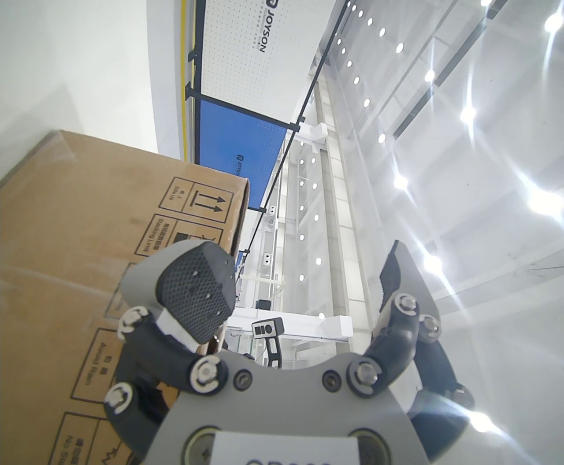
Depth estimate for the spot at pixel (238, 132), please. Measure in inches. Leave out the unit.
90.0
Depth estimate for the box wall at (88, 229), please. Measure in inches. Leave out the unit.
4.8
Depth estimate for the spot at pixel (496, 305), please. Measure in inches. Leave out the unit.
139.4
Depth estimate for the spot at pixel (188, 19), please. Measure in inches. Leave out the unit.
60.2
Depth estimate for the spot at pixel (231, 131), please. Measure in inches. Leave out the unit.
89.8
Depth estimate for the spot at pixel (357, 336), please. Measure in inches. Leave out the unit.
213.2
